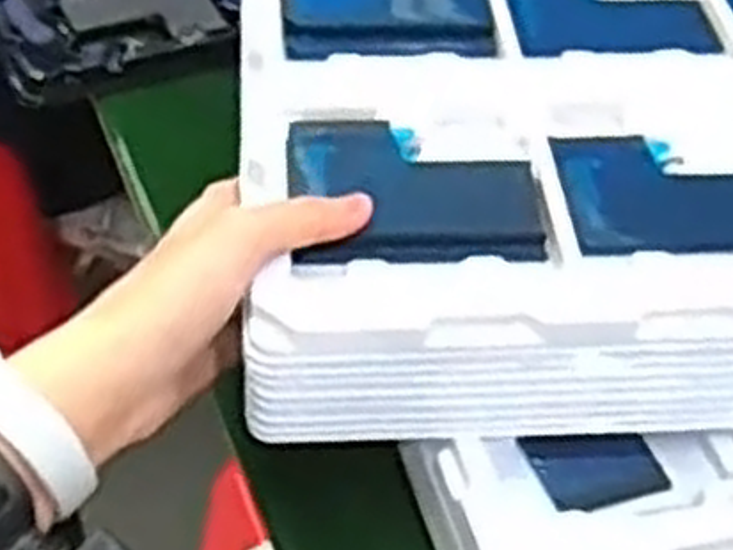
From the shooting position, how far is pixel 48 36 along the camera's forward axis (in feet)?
2.368

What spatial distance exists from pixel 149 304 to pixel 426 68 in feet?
0.607

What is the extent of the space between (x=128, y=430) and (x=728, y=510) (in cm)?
20.4

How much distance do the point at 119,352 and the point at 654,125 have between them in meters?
0.239

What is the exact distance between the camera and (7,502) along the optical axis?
0.409 meters

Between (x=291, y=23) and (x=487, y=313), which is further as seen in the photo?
(x=291, y=23)

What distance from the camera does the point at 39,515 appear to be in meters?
0.423

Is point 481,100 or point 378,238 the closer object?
point 378,238

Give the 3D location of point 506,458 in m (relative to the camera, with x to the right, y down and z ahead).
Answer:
(0.050, 0.065, 0.484)

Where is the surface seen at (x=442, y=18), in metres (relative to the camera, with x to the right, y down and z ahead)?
(0.035, -0.116, 0.603)

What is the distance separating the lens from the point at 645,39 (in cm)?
60.1

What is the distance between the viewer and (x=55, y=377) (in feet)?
1.399

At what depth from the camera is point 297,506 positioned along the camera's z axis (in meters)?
0.497

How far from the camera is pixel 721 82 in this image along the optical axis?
1.863ft

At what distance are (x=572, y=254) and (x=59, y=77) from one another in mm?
332

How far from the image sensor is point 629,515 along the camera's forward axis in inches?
18.31

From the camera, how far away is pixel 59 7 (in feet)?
2.438

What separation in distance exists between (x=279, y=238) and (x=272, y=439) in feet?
0.234

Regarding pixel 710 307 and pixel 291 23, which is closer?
pixel 710 307

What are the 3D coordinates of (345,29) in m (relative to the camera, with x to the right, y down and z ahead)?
(-0.009, -0.109, 0.591)

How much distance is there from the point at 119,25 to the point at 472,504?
38.7cm
